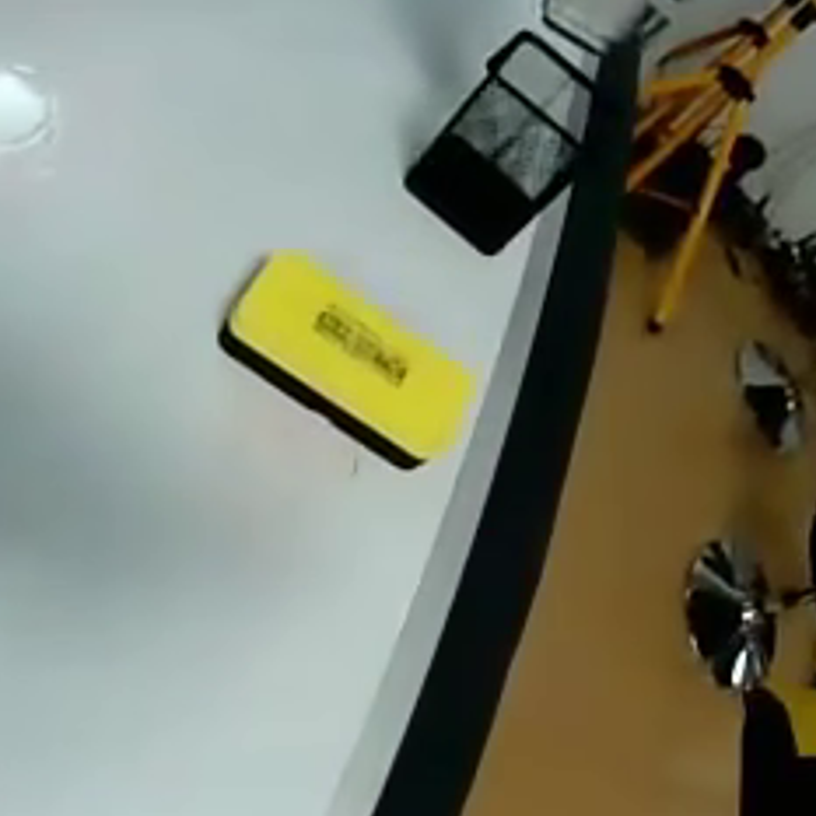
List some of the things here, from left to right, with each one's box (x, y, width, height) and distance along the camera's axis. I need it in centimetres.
- yellow whiteboard eraser: [221, 252, 252, 217], 31.3 cm
- black mesh pen holder: [406, 32, 186, 224], 37.7 cm

